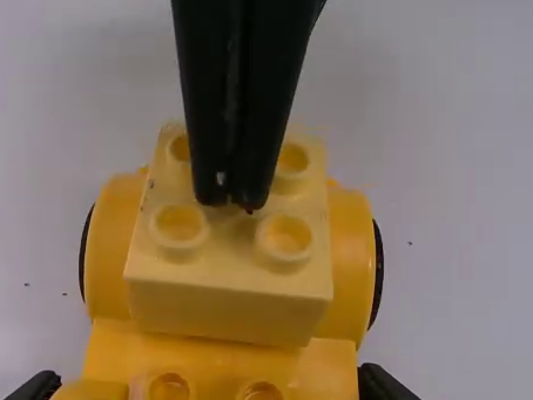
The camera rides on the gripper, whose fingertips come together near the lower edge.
(1) Are my finger tips less than 7.5 centimeters off from the pale block at x=228, y=305?
Solution: yes
